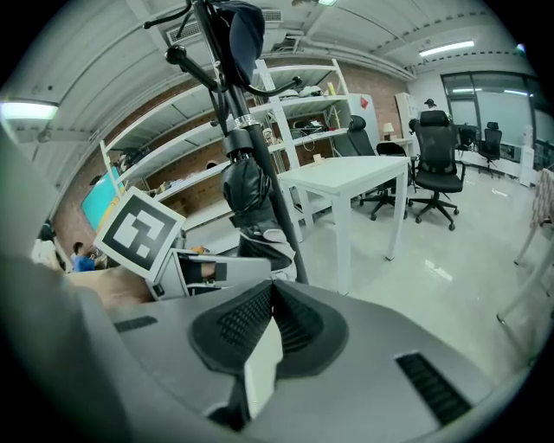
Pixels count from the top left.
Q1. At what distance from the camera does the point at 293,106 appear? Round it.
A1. About 1.19 m

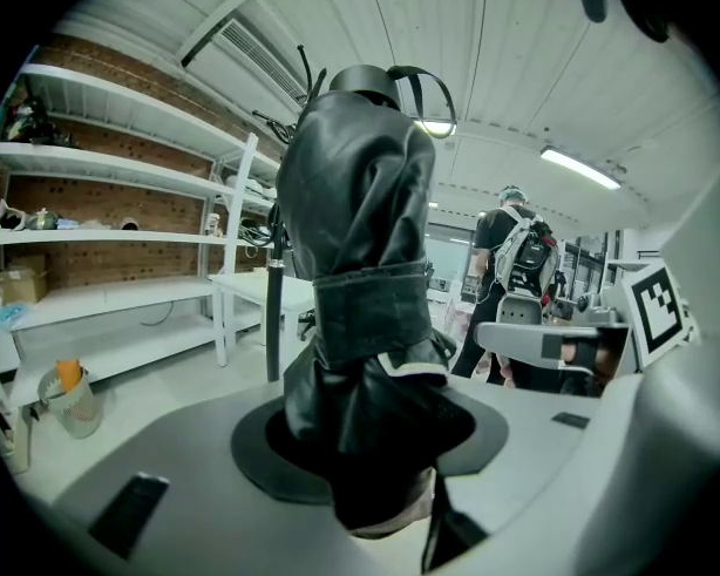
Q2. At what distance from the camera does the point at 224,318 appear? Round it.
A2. About 1.40 m

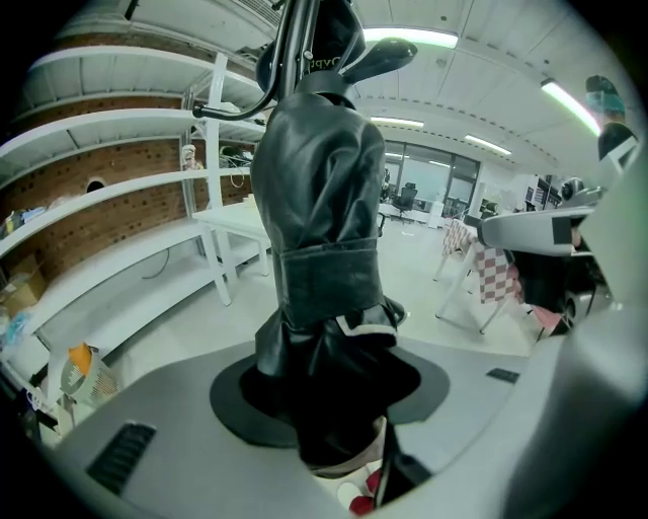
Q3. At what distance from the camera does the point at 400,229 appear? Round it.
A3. About 3.56 m

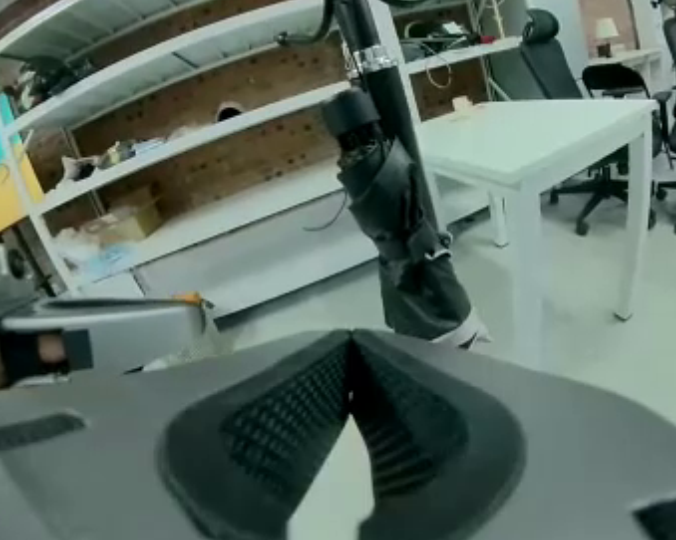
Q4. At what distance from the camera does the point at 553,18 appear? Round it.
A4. About 0.99 m

